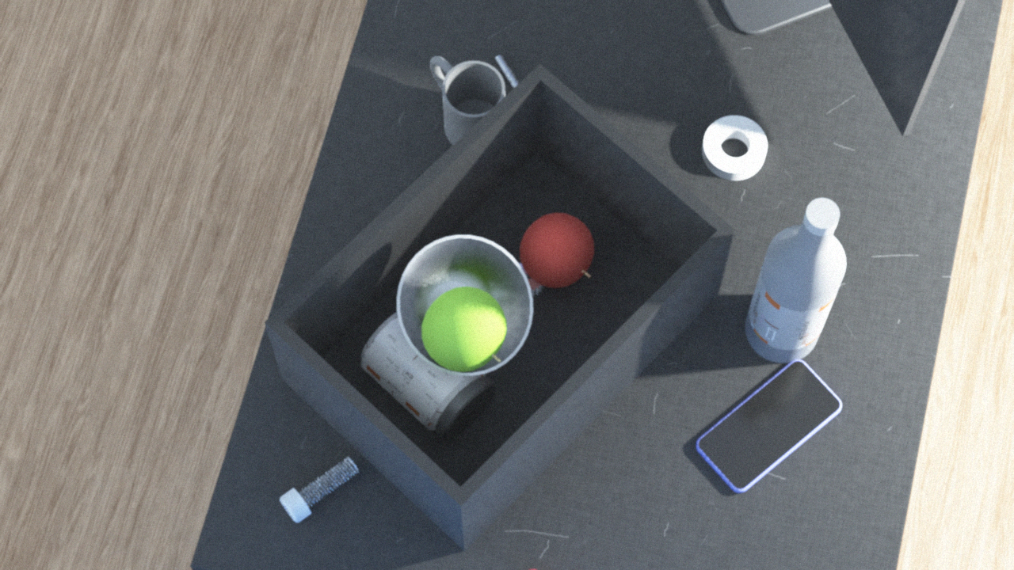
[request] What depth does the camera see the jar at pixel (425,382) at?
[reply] 6.7 feet
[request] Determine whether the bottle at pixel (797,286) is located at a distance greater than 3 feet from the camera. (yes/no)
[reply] Yes
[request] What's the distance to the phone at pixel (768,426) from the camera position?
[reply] 6.9 feet
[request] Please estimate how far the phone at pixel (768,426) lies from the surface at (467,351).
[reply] 1.1 feet
